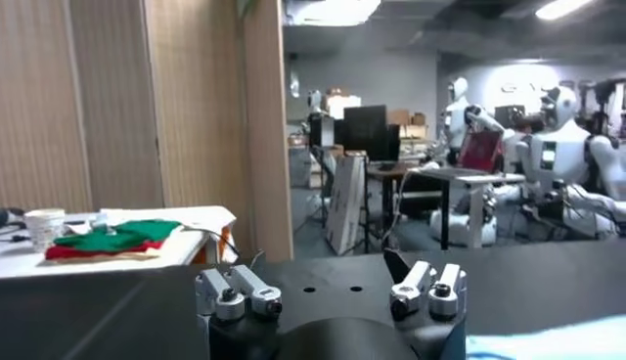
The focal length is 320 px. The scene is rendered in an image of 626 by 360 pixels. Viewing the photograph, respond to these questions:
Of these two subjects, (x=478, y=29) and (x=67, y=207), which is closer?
(x=67, y=207)

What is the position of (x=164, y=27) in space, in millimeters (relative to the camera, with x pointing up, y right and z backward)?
(742, -722, -1548)

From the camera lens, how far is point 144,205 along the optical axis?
173.4 cm

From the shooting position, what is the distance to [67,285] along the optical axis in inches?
22.32

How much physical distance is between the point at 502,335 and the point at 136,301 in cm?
52.8

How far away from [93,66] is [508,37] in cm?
682.9

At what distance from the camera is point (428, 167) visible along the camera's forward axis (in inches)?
82.83

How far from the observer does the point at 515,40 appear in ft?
19.632

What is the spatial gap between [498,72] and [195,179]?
642.4 cm

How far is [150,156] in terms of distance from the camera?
1.662 m

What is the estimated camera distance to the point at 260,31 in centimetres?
154.6

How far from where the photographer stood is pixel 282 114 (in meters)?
1.460

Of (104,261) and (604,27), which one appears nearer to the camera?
(104,261)

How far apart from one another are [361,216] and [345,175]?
1.215ft

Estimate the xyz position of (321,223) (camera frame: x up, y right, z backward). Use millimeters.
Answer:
(-499, 94, -3766)

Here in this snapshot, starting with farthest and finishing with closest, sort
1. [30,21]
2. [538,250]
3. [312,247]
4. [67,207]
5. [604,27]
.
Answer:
[604,27] → [312,247] → [67,207] → [30,21] → [538,250]

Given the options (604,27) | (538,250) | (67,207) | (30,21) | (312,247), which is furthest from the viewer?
(604,27)

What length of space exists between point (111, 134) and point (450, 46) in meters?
6.371

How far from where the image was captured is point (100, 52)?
1.643 meters

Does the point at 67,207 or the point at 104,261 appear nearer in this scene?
the point at 104,261

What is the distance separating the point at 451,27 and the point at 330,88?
2.620m

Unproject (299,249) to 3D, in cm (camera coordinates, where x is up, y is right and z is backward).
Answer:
(-63.8, -12.5, -297.5)

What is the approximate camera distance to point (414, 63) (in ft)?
21.146
